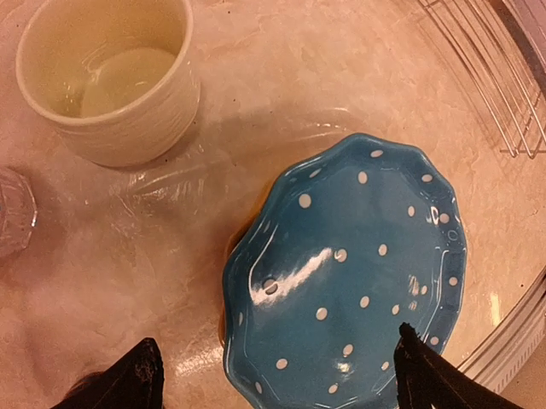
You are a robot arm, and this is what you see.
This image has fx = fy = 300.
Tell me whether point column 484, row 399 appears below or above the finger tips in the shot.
Below
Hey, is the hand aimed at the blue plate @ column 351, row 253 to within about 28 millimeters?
No
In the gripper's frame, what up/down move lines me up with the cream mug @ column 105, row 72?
94 millimeters up
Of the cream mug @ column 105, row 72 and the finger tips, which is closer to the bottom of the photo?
The finger tips
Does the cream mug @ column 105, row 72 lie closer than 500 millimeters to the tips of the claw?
Yes
